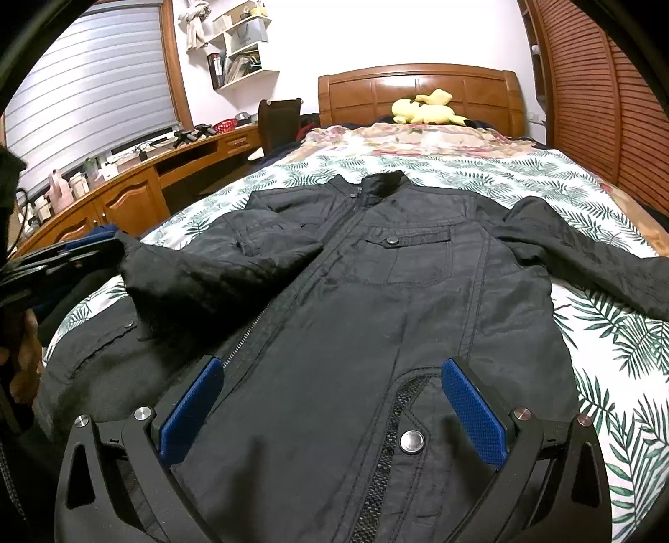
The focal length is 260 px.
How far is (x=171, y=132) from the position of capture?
1.37 meters

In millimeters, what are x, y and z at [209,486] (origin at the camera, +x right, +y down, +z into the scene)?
(-66, 110, 93)

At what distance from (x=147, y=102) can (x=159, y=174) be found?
29.15 inches

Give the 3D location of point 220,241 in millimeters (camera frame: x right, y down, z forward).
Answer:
(-158, -55, 340)

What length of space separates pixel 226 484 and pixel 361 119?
72.15 inches

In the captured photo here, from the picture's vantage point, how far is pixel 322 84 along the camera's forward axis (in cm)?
143.1

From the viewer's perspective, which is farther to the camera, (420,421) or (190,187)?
(190,187)

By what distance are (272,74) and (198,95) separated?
0.61m

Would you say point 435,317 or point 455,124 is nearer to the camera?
point 435,317

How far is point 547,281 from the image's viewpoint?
0.17 m

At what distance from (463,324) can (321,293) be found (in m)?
0.12

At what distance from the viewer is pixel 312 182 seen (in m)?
0.57

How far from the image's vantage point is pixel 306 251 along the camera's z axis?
27.4cm

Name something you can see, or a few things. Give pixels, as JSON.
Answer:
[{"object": "bed", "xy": [618, 334]}]

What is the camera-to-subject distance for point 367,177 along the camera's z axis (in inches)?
15.33

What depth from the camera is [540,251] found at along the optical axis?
189 millimetres

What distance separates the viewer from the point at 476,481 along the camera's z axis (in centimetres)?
7.8
